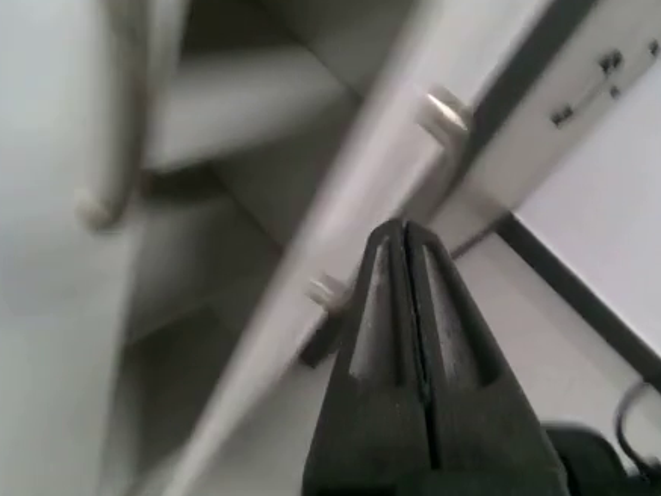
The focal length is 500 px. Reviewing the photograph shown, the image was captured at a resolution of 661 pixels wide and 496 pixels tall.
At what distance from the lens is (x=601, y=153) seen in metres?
1.03

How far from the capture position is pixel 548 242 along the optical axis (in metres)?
1.18

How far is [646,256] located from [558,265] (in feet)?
0.64

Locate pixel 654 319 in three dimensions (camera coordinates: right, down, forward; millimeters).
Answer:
(742, 165, 1079)

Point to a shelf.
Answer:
(251, 108)

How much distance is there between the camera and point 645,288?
1.07 meters

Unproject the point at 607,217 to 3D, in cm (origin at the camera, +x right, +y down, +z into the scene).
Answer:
(62.0, -7.0, 106.8)

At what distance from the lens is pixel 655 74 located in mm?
916

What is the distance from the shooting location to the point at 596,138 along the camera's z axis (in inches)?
40.31

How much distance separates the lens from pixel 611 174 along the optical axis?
103.4cm

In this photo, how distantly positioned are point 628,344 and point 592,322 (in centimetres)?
9.1

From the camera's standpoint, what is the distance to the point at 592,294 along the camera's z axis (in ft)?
3.77

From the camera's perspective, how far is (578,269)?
1155mm
